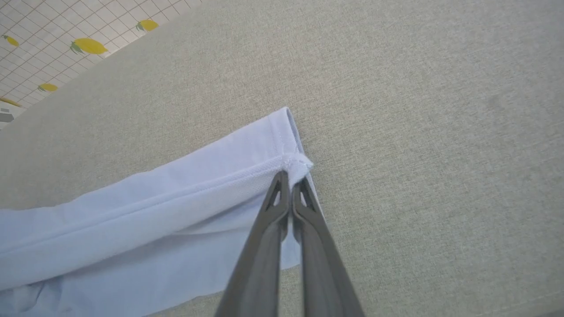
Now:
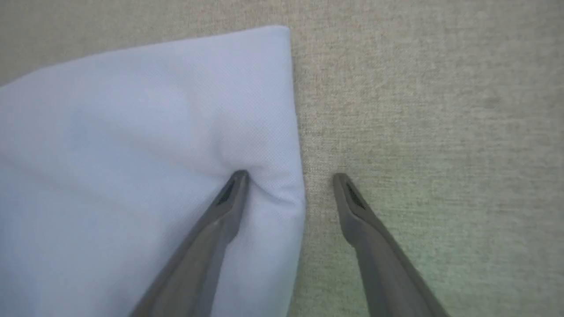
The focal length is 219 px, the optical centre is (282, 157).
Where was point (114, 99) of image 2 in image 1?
[118, 183]
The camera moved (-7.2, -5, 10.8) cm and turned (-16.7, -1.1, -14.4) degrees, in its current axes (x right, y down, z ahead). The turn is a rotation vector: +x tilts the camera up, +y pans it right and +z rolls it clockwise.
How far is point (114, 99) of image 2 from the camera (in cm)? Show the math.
In image 1: (118, 183)
Lens distortion: small
Corrected for the turn = (118, 183) rotated by (16.7, 1.1, 14.4) degrees = (126, 77)
Parallax in y = 77 - 99 = -22 px
Pixels from centre = 77 - 157 = -80 px
Depth = (focal length · move down - pixels from centre · move ahead) / parallax = (219 · (-5) - (-80) · 10.8) / (-22) = (-1095 - (-864)) / (-22) = -231 / (-22) = 10.5 cm
